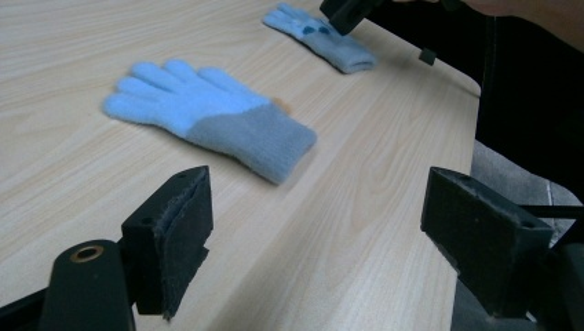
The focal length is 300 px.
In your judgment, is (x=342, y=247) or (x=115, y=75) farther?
(x=115, y=75)

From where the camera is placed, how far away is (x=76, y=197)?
0.146 meters

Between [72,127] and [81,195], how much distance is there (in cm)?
4.8

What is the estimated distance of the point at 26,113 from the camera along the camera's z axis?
0.167 meters

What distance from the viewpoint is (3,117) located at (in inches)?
6.36

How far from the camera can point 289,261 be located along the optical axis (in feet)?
0.519

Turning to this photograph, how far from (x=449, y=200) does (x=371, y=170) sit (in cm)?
14.2

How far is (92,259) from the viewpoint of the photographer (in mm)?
60

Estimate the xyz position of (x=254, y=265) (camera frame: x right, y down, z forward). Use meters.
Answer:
(-0.019, 0.050, 0.151)

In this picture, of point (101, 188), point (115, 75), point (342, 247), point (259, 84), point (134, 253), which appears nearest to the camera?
point (134, 253)

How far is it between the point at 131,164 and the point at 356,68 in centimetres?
24.1

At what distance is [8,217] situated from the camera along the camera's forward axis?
132 millimetres

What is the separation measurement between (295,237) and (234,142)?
0.218 feet

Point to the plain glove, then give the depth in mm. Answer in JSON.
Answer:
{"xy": [207, 115], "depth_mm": 194}

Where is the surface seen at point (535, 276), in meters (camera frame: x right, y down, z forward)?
(0.054, 0.025, 0.066)

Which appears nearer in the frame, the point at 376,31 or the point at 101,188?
the point at 101,188

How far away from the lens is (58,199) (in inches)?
5.62

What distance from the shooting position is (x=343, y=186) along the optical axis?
205mm
